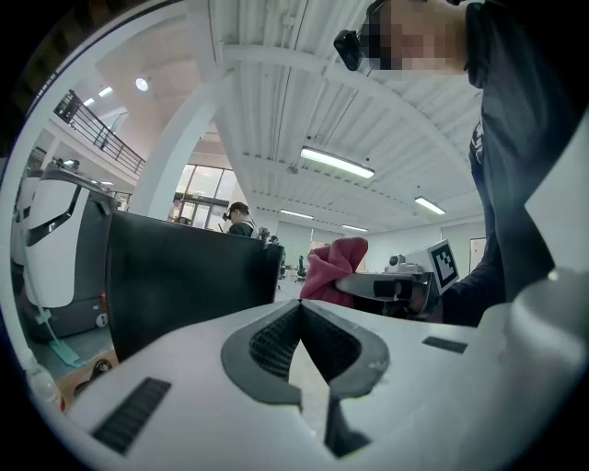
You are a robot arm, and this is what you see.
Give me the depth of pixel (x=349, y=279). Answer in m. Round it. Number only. 0.16
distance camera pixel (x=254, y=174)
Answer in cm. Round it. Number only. 321
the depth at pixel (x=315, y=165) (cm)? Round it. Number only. 260
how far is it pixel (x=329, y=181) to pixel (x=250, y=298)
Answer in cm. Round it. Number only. 303
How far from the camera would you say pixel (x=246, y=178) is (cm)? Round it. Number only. 324
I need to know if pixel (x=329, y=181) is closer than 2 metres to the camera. no
